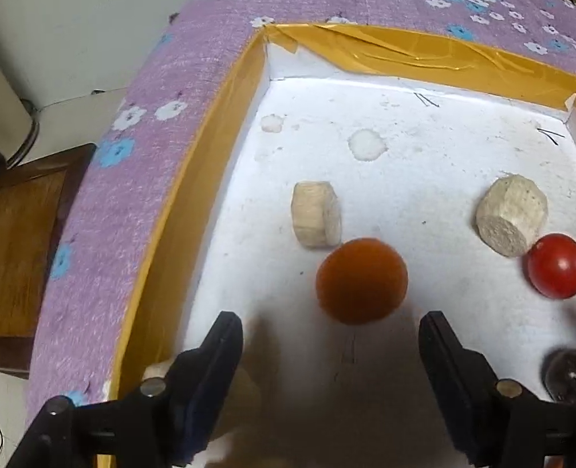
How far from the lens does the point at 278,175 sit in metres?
0.178

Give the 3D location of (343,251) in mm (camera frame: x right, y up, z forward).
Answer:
(20, -6, 125)

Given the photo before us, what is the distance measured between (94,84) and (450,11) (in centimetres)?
164.4

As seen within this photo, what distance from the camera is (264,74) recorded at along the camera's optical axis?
0.203 metres

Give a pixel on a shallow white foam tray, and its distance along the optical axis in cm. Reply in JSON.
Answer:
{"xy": [449, 153], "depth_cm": 17.7}

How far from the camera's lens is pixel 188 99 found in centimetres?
20.7

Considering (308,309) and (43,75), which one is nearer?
(308,309)

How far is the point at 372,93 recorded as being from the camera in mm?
204

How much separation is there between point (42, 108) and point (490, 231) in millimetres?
2095

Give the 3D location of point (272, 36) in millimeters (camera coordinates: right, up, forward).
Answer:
(-12, 120, 191)

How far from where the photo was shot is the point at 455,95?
0.199m

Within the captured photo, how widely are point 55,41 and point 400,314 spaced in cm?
173.4

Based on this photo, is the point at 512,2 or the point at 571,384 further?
the point at 512,2

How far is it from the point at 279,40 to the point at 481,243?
16.4 centimetres

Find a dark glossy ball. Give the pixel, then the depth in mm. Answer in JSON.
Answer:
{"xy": [571, 376], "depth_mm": 98}

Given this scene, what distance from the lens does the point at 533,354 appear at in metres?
0.121

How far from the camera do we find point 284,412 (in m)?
0.124

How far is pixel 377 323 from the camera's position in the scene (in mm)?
138

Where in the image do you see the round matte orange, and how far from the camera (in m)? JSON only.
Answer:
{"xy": [362, 282], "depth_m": 0.117}

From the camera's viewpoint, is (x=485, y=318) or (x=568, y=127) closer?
(x=485, y=318)
